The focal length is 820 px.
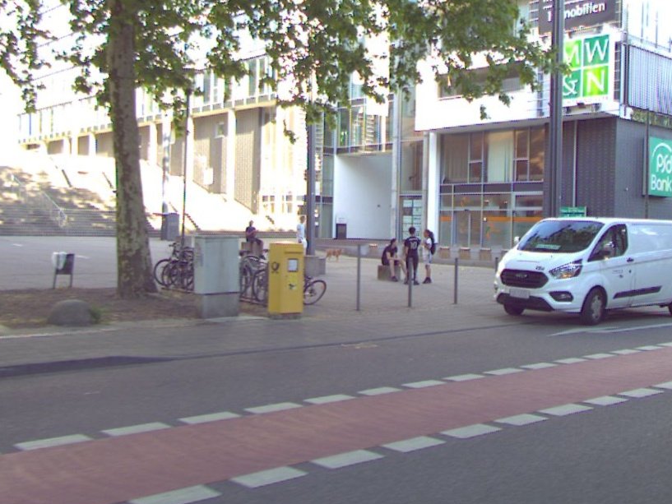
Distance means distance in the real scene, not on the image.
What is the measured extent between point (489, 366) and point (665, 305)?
11043mm

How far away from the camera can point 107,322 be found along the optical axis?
41.9ft

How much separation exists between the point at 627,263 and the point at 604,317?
1088mm

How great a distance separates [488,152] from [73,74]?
2741cm

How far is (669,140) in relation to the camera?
3883 cm

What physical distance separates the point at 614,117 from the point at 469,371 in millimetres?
29985

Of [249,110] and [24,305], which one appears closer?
[24,305]

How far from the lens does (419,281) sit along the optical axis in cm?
2329

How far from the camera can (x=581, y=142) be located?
3778 centimetres

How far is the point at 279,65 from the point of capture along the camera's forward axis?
66.2 ft

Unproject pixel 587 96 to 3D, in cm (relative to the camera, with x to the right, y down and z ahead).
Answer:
(1081, -642, 3541)

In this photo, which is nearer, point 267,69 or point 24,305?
point 24,305

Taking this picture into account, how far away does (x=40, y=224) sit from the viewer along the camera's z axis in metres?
42.4

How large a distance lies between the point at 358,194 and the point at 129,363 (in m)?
49.6

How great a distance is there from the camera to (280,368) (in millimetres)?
9452

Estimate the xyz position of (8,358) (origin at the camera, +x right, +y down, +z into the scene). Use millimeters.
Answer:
(-3718, 1169, 9158)

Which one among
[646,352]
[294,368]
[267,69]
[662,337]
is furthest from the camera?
[267,69]

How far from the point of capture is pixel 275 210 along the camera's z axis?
177 feet

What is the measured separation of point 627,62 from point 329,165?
978 inches

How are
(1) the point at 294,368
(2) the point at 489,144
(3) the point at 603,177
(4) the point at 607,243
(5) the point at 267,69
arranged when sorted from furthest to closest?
(2) the point at 489,144
(3) the point at 603,177
(5) the point at 267,69
(4) the point at 607,243
(1) the point at 294,368

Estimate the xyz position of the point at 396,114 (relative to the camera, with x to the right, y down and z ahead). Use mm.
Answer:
(3610, -7942, 48931)

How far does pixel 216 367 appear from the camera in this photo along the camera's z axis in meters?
9.43

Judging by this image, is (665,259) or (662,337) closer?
(662,337)
